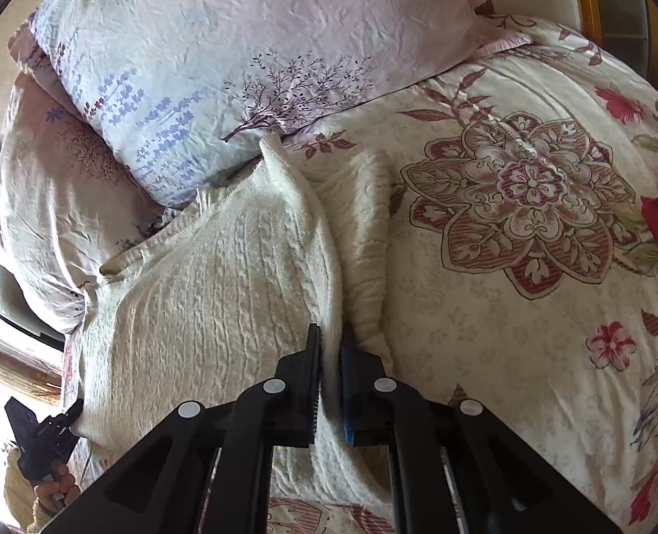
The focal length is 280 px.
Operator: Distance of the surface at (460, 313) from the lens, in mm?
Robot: 111 mm
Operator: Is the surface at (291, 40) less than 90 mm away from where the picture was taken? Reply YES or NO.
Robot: NO
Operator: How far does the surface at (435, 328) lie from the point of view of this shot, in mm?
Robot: 113 mm
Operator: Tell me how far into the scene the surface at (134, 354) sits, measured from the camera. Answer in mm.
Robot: 178 mm
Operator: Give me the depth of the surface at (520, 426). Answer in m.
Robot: 0.076 m
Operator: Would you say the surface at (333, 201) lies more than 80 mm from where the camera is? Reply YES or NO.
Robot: YES
